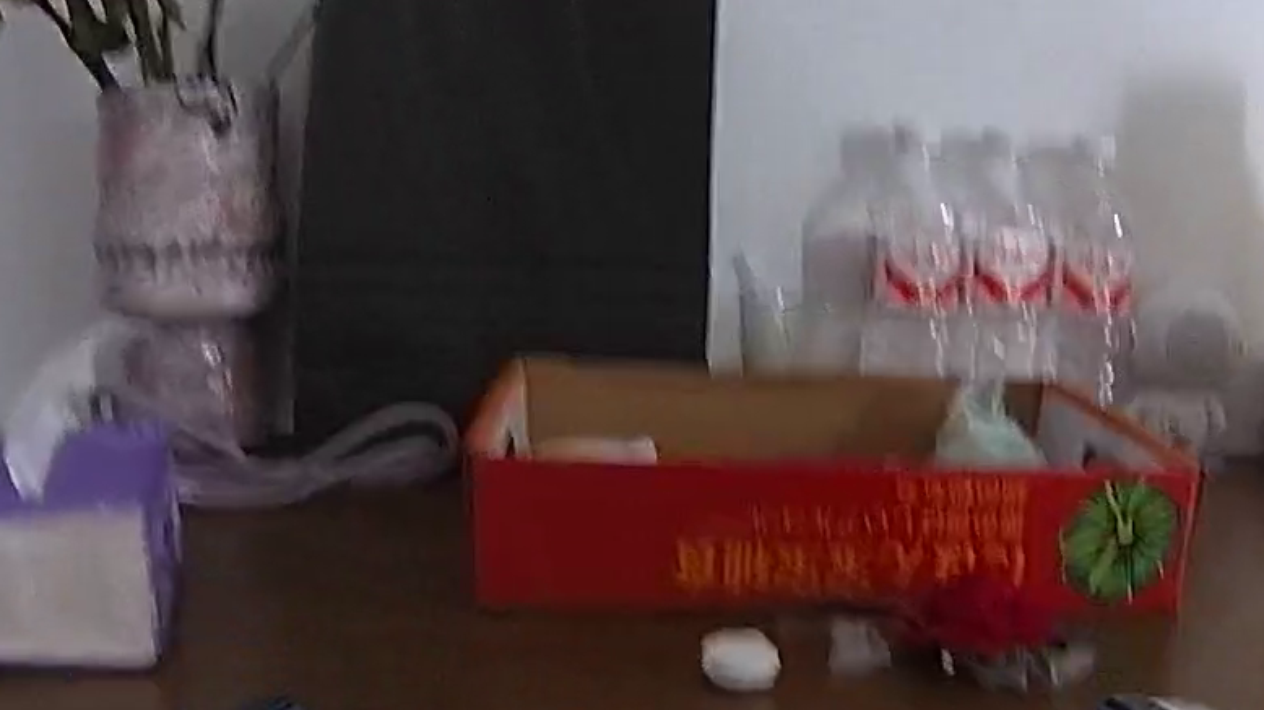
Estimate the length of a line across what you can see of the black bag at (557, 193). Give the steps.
Physical span ≈ 24.9 cm
Edge pixels: (296, 193), (710, 193)
Span in the image = 710 - 296 = 414 px
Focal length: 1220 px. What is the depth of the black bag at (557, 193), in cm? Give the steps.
Depth = focal length · physical span / span in the image = 1220 · 24.9 / 414 = 73.4 cm
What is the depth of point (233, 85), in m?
0.69
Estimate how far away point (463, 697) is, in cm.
42.5
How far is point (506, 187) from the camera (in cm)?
70.5
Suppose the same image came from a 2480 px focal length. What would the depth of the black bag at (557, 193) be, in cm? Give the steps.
Depth = focal length · physical span / span in the image = 2480 · 24.9 / 414 = 149.2 cm
